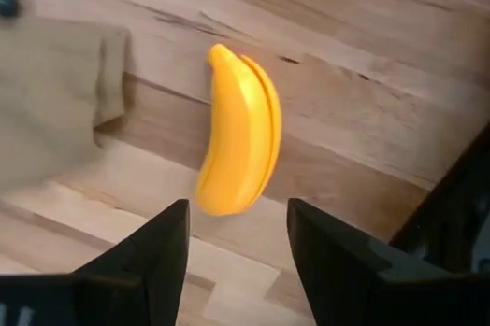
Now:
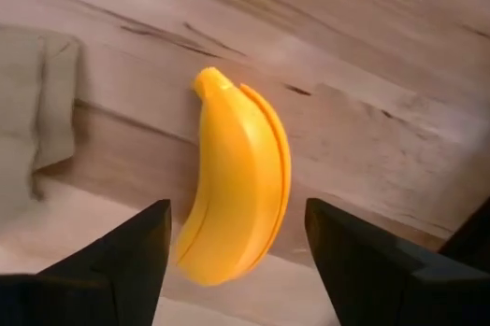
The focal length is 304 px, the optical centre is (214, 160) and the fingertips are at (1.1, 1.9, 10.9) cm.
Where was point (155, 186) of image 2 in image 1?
[181, 139]
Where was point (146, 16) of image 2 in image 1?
[173, 9]
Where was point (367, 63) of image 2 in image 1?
[342, 36]
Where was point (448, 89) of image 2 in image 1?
[414, 54]
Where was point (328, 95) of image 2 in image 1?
[312, 63]
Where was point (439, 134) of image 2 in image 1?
[411, 93]
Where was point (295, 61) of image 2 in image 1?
[285, 37]
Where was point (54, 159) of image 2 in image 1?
[109, 116]
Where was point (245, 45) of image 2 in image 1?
[247, 27]
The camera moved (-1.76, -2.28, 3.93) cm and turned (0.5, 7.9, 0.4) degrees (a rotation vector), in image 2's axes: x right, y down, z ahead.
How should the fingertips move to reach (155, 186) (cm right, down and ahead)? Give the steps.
In image 1: (181, 139)
Lens distortion: small
Without the rotation = (181, 139) rotated by (-0.5, -7.9, -0.4) degrees = (138, 142)
Shift in y = 142 − 186 = -44 px
Pixels from centre = 142 − 160 = -18 px
Depth = (focal length × move down − pixels from centre × move ahead) / shift = (304 × (-2.28) − (-18) × 3.93) / (-44) = (-693.12 − (-70.74)) / (-44) = -622.38 / (-44) = 14.1 cm
Right of the camera = (x − centre x) × depth / focal length = (155 − 214) × 14.1 / 304 = -2.7 cm
Down from the camera = (y − centre y) × depth / focal length = (186 − 160) × 14.1 / 304 = 1.2 cm
Offset = (right, down, depth) − fingertips = (-2.7, 1.2, 14.1) − (1.1, 1.9, 10.9) = (-3.8, -0.7, 3.2) cm
Between the fingers? no
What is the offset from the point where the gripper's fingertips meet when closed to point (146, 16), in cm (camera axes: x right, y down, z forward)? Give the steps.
In image 1: (173, 9)
Lens distortion: small
Without the rotation = (173, 9) rotated by (-0.5, -7.9, -0.4) degrees = (128, 8)
Shift in x = 128 − 146 = -18 px
Pixels from centre = 128 − 214 = -86 px
Depth = (focal length × move right − pixels from centre × move ahead) / shift = (304 × (-1.76) − (-86) × 3.93) / (-18) = (-535.04 − (-337.98)) / (-18) = -197.06 / (-18) = 10.9 cm
Right of the camera = (x − centre x) × depth / focal length = (146 − 214) × 10.9 / 304 = -2.4 cm
Down from the camera = (y − centre y) × depth / focal length = (16 − 160) × 10.9 / 304 = -5.2 cm
Offset = (right, down, depth) − fingertips = (-2.4, -5.2, 10.9) − (1.1, 1.9, 10.9) = (-3.5, -7.1, 0.0) cm
Between the fingers? no
